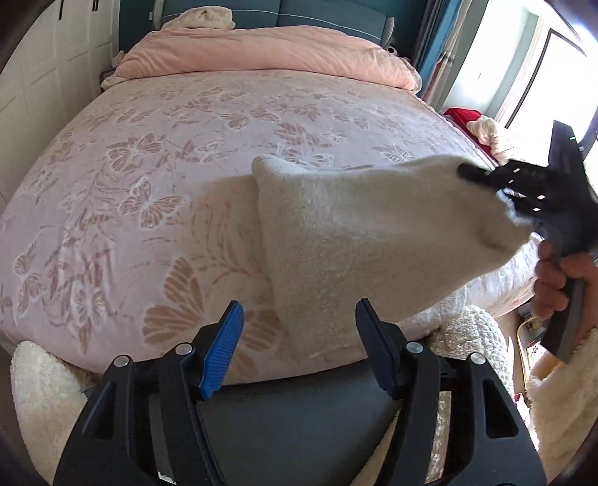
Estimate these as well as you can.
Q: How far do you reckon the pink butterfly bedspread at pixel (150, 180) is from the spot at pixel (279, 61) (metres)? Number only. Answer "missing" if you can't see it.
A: 0.874
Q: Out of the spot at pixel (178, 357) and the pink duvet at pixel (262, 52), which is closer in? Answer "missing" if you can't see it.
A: spot at pixel (178, 357)
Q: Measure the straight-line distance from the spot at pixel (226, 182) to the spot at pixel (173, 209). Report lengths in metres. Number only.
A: 0.090
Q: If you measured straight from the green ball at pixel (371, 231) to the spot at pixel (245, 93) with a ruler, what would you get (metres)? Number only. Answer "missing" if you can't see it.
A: missing
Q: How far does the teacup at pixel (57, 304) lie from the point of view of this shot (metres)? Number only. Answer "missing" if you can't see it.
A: missing
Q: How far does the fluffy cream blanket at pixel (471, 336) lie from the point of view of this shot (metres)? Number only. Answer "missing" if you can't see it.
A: 0.223
